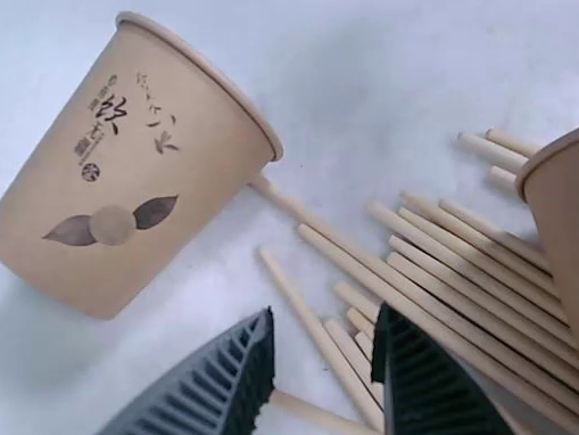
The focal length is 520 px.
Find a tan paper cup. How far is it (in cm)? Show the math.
Pixel: (156, 141)
Endpoints: (61, 300), (212, 67)
Apparent size = √((212 − 61)² + (300 − 67)²) = 278 px
Physical size ≈ 7.7 cm
Distance from the camera = focal length × physical size / apparent size = 520 × 7.7 / 278 = 14.4 cm
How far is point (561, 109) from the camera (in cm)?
18.5
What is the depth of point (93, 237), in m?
0.142
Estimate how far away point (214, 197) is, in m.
0.157
